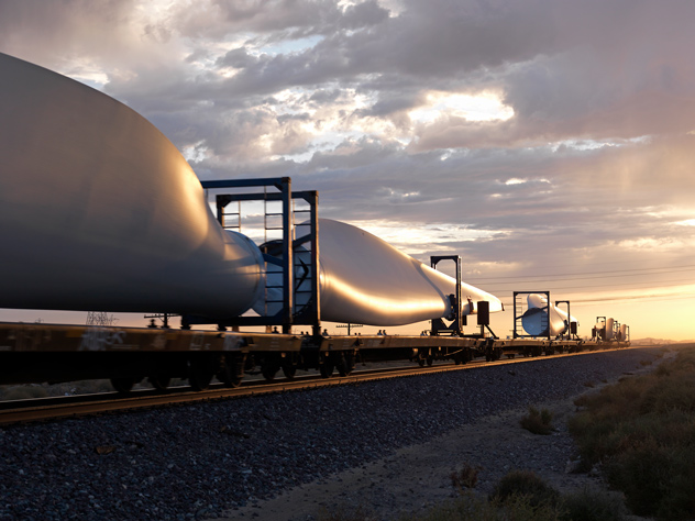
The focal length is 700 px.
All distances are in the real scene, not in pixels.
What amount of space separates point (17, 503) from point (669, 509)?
7794 mm

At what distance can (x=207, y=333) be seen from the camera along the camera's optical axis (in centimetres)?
1333

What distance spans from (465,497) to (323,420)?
457 centimetres

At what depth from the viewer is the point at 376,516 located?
353 inches

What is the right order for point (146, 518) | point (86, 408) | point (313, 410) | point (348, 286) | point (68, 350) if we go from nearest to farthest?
point (146, 518)
point (68, 350)
point (86, 408)
point (313, 410)
point (348, 286)

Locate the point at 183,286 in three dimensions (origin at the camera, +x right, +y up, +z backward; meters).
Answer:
(-3.32, -0.52, -14.09)

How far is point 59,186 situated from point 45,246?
97 cm

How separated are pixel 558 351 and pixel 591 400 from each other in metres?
45.4

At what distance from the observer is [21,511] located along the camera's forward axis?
7.18 metres

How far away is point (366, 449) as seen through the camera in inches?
513

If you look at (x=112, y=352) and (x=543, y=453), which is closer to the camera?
(x=112, y=352)

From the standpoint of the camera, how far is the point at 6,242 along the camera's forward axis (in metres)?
10.2

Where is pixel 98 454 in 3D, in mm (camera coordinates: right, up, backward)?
(-3271, -2549, -9148)

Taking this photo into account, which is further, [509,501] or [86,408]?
[86,408]

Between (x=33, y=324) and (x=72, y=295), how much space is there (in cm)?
265

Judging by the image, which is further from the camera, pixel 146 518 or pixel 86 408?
pixel 86 408

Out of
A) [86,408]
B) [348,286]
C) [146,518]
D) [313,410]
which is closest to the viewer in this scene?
[146,518]

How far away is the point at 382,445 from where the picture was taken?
1359 cm

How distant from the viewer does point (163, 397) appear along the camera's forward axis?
13398 mm

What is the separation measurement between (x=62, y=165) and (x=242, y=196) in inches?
348

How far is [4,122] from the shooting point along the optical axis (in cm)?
1034

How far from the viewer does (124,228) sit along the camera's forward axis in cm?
1220

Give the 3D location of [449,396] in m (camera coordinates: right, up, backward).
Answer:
(2.98, -3.98, -20.41)
